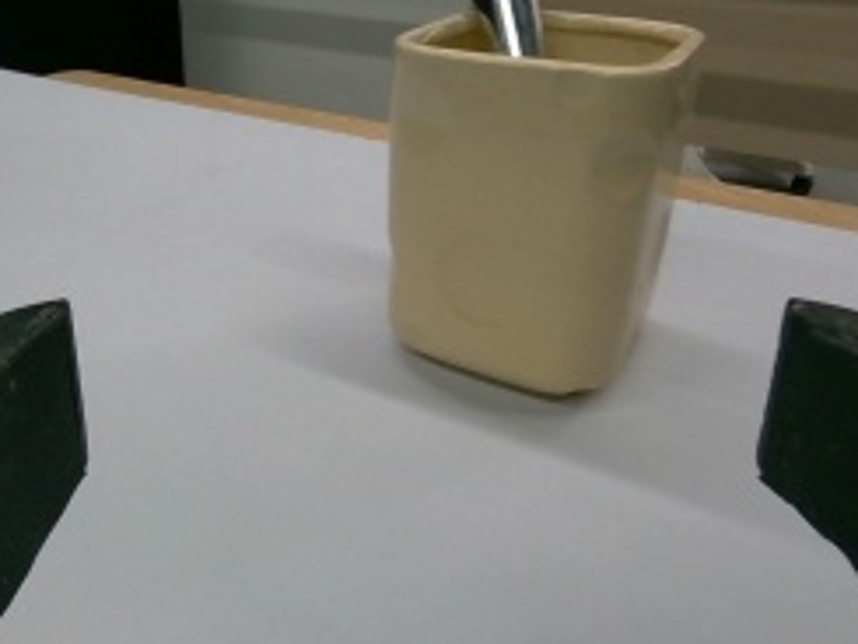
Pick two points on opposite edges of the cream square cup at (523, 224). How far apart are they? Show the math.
Actual span ≈ 13.0 cm
Endpoints: (501, 380), (553, 13)
Span in pixels = √((553 - 501)² + (380 - 13)²) = 371 px
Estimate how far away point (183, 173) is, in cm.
44.0
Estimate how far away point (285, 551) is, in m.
0.195
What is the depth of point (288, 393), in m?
0.254
